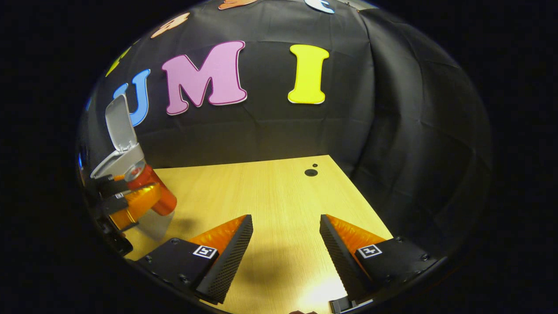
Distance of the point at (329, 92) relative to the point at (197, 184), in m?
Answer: 0.750m
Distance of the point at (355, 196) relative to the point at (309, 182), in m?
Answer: 0.192m
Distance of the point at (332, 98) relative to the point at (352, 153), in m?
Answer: 0.412m
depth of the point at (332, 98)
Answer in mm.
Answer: 575mm
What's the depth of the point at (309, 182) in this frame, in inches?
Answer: 21.3in
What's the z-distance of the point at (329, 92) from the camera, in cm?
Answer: 55.4cm
